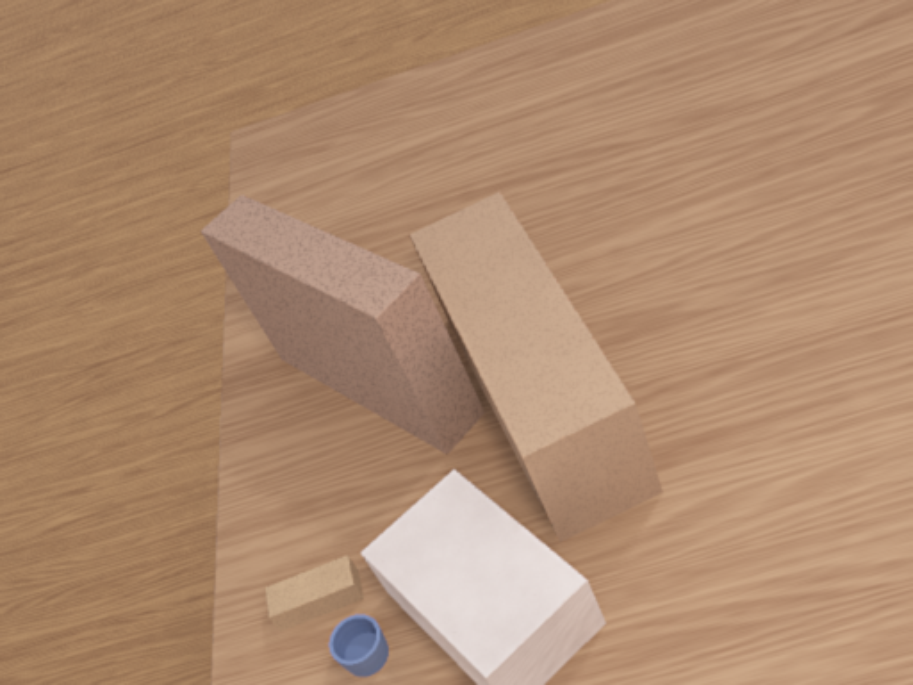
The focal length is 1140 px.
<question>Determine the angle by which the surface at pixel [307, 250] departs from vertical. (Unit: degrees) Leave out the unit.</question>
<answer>90</answer>
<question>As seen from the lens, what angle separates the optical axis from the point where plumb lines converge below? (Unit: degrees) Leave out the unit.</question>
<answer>46</answer>
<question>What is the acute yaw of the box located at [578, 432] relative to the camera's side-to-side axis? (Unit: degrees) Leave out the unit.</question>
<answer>71</answer>
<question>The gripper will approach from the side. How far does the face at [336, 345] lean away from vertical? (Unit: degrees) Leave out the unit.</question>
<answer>0</answer>
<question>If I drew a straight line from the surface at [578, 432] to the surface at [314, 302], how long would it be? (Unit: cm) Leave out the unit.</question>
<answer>21</answer>
